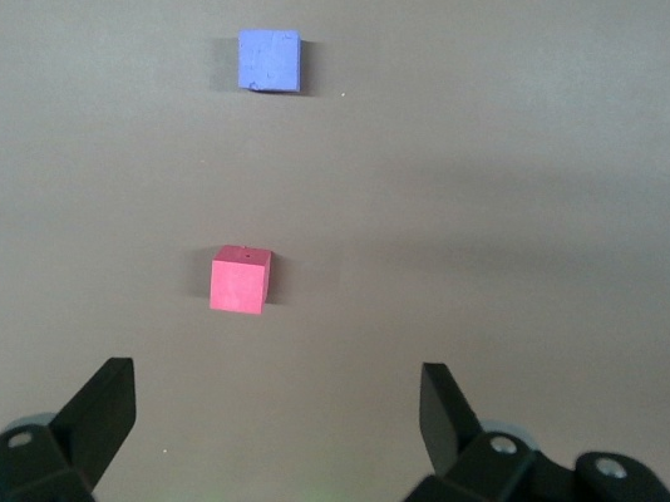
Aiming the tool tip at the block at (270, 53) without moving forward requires 1.2 in to the left and 7.5 in up.
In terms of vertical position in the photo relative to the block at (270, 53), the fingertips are further down.
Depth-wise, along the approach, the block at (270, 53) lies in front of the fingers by 13.9 in.
